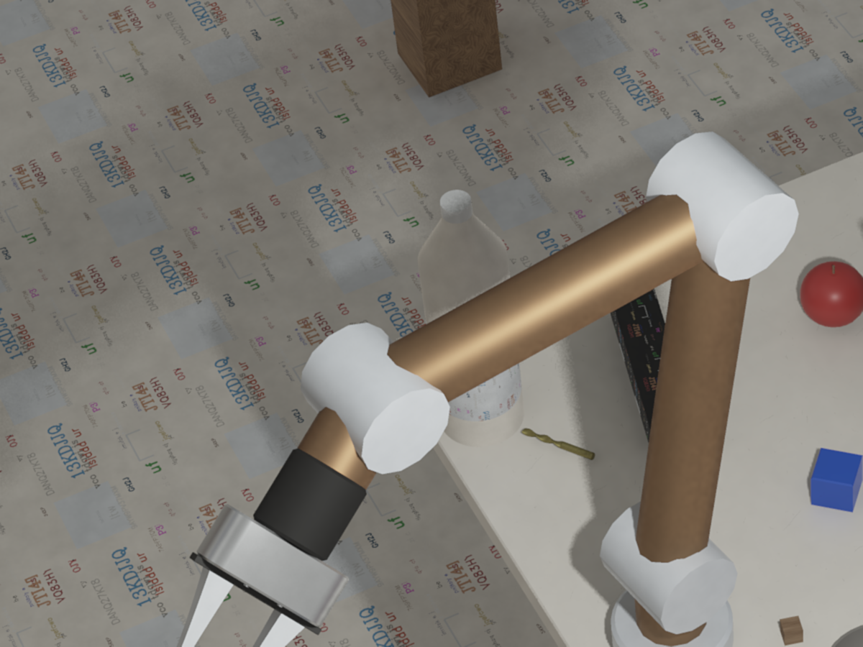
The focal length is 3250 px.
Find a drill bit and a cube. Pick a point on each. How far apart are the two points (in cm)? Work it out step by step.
Drill bit: at (560, 444), depth ~ 329.4 cm
Cube: at (836, 479), depth ~ 318.2 cm
Difference across the image ~ 26.8 cm
Depth difference = 329.4 - 318.2 = 11.2 cm
Distance = sqrt(difference across the image**2 + depth difference**2) = sqrt(26.8**2 + 11.2**2) = 29.0 cm
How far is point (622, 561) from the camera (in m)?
3.018
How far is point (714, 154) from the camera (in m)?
2.731
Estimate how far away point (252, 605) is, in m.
4.121
